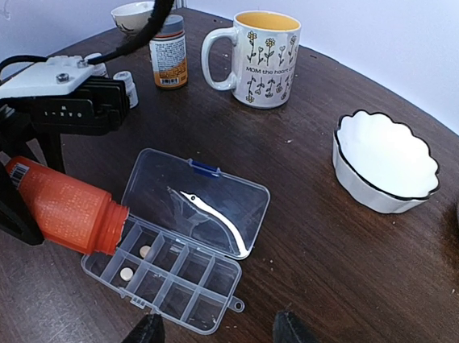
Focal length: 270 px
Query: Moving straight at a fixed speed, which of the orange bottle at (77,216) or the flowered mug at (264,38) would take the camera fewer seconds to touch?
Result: the orange bottle
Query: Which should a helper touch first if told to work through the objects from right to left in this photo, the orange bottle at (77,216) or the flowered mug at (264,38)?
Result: the flowered mug
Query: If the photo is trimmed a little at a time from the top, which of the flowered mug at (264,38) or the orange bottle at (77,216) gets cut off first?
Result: the flowered mug
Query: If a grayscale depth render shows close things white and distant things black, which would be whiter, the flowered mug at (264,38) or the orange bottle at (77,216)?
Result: the orange bottle
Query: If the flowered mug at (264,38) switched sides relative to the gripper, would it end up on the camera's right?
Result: no
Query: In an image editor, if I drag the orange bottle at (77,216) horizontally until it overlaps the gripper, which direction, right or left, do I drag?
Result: right
